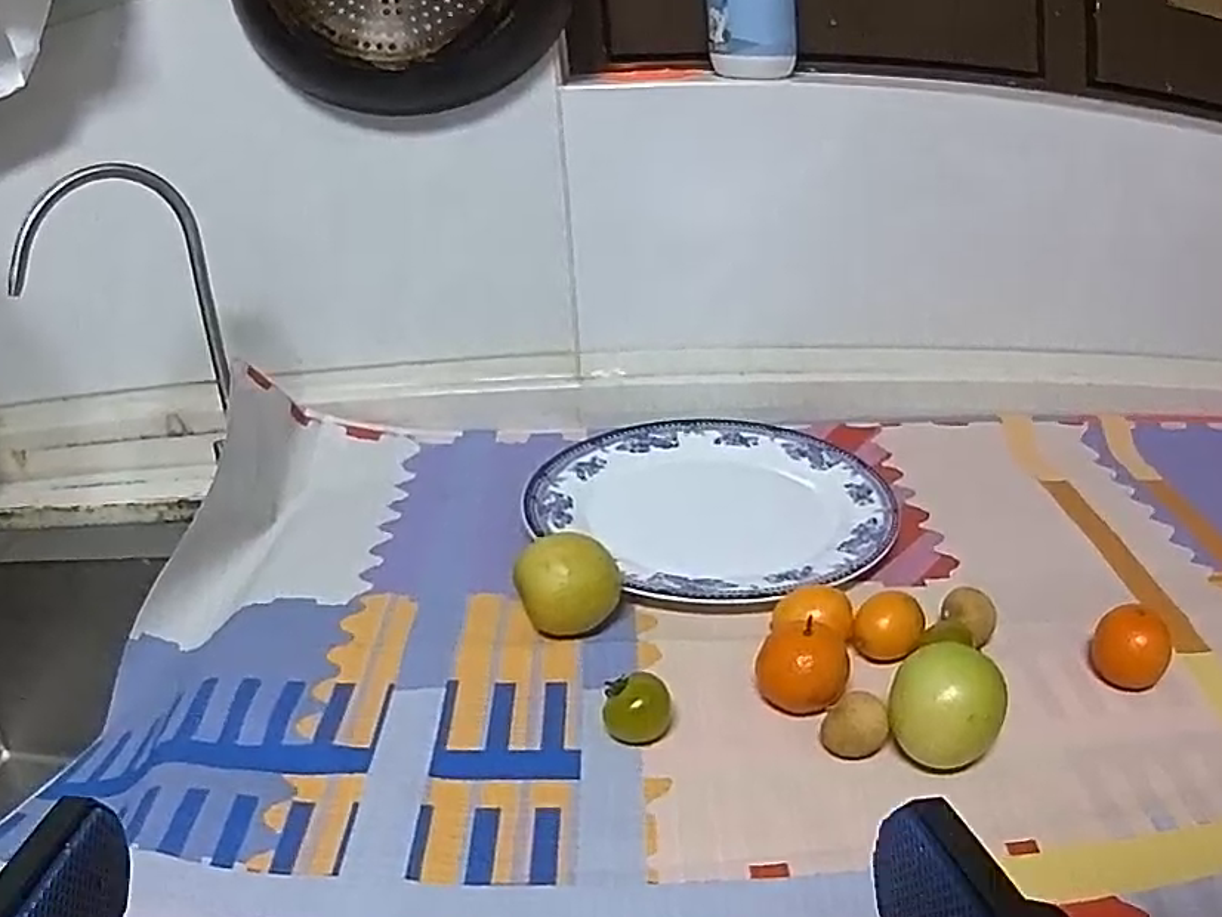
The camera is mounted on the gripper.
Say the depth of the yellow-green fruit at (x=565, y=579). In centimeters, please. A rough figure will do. approx. 41 cm
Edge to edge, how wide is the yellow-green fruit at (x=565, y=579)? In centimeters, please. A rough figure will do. approx. 5 cm
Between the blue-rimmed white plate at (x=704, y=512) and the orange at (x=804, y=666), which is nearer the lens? the orange
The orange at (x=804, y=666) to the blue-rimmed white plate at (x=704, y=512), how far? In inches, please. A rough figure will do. approx. 7 in
